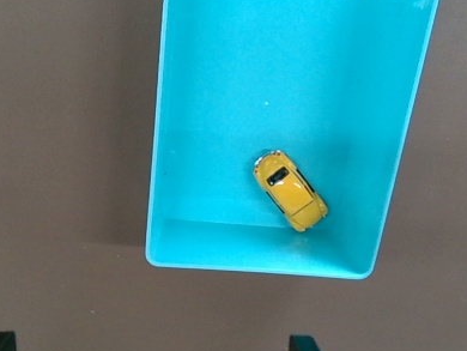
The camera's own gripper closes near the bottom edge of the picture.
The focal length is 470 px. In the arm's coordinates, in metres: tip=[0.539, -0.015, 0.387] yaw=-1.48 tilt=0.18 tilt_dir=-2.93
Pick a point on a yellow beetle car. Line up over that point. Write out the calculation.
Yellow beetle car: pixel (281, 180)
Going straight down, the gripper lands at: (167, 131)
Gap right in the picture: about 0.130 m
Gap up in the picture: about -0.052 m
Picture right, in the arm's axes = (cos(yaw), sin(yaw)) = (cos(-1.48), sin(-1.48)) = (0.091, -0.996)
Picture up, in the arm's axes = (-sin(yaw), cos(yaw)) = (0.996, 0.091)
Move = gap right * picture right + gap up * picture up = 0.130 * (0.091, -0.996) + (-0.052) * (0.996, 0.091) = (-0.040, -0.134) m
Goal = tip + move = (0.539, -0.015) + (-0.040, -0.134) = (0.499, -0.149) m
Distance to move = sqrt((-0.040)^2 + (-0.134)^2) = 0.140 m
Lined up before moving (within 0.02 m)? 0.140 >= 0.02, so no
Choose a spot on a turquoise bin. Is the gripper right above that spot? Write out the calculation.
Turquoise bin: pixel (295, 37)
Going straight down, the gripper lands at: (167, 131)
Gap right in the picture: about 0.143 m
Gap up in the picture: about 0.103 m
Picture right, in the arm's axes = (cos(yaw), sin(yaw)) = (cos(-1.48), sin(-1.48)) = (0.091, -0.996)
Picture up, in the arm's axes = (-sin(yaw), cos(yaw)) = (0.996, 0.091)
Move = gap right * picture right + gap up * picture up = 0.143 * (0.091, -0.996) + 0.103 * (0.996, 0.091) = (0.116, -0.133) m
Goal = tip + move = (0.539, -0.015) + (0.116, -0.133) = (0.655, -0.148) m
Distance to move = sqrt(0.116^2 + (-0.133)^2) = 0.176 m
Lined up (within 0.02 m)? 0.176 >= 0.02, so no
